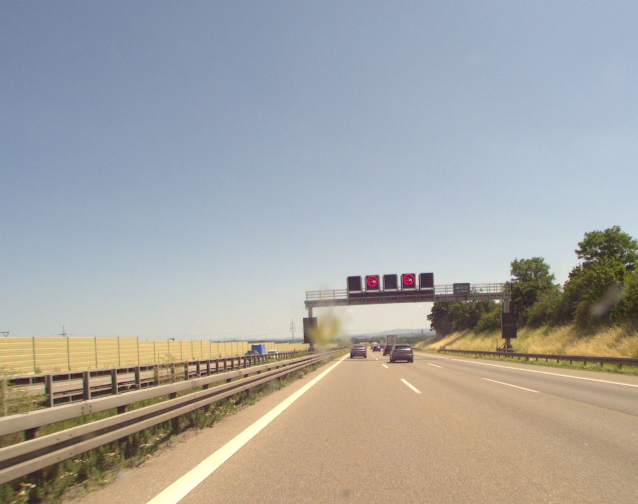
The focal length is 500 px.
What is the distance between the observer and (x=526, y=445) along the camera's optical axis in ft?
21.9

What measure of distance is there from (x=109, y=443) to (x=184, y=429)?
215 cm

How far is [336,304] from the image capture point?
5317 centimetres

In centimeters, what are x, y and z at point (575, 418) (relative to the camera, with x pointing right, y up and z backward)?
(501, -316, -899)

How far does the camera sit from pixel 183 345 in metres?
79.0

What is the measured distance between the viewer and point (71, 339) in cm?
4923

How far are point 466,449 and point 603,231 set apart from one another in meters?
51.2

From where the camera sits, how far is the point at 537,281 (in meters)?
63.4

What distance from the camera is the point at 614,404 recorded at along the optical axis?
10876 millimetres

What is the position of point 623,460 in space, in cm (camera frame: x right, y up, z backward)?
(384, -256, -568)

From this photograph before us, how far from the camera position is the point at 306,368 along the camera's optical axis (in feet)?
93.5

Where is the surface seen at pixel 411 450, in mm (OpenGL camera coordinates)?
(1313, -2746, -6583)

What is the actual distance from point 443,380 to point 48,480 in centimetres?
1677

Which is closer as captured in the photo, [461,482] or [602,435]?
[461,482]

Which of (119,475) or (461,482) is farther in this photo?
(119,475)

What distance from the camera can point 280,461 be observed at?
6.21 meters

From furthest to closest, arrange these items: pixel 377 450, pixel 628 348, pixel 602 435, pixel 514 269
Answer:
pixel 514 269, pixel 628 348, pixel 602 435, pixel 377 450

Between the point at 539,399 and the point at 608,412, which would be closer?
the point at 608,412

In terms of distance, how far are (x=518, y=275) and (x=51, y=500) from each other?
78976 mm

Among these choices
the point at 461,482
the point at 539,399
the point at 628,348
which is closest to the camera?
the point at 461,482

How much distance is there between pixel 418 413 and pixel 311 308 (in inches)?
1707

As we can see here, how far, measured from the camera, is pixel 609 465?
214 inches

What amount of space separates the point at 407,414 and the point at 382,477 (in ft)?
16.6
